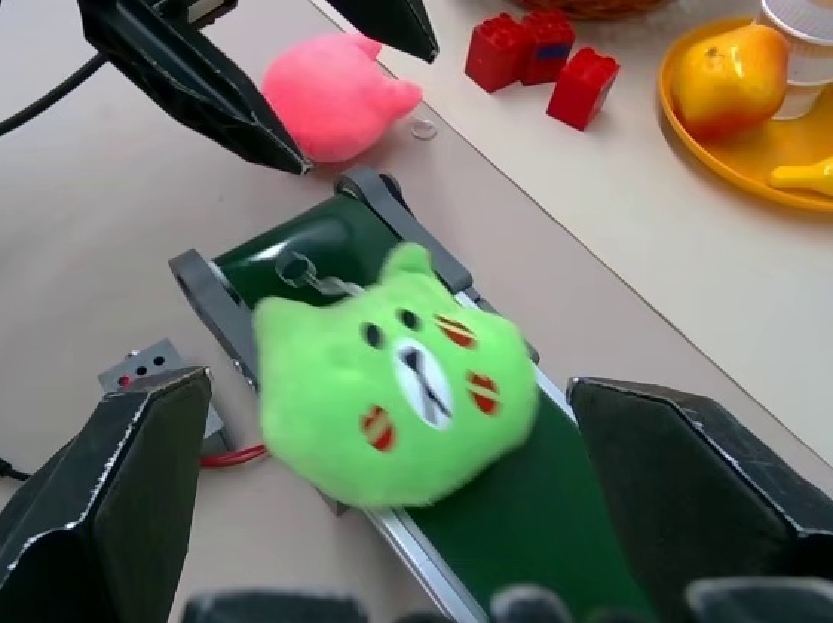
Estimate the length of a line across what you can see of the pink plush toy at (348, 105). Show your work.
Real size: about 8.2 cm
Edge pixels: (296, 47), (378, 138)
Size in the image = sqrt((378 - 296)^2 + (138 - 47)^2) = 122 px
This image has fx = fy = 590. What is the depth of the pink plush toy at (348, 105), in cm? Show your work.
Distance from the camera = focal length * real size / size in the image = 590 * 8.2 / 122 = 39.7 cm
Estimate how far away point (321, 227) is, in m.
0.286
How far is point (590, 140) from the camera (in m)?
0.412
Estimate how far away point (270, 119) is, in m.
0.177
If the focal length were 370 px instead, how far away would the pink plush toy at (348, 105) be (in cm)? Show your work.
Distance from the camera = focal length * real size / size in the image = 370 * 8.2 / 122 = 24.9 cm
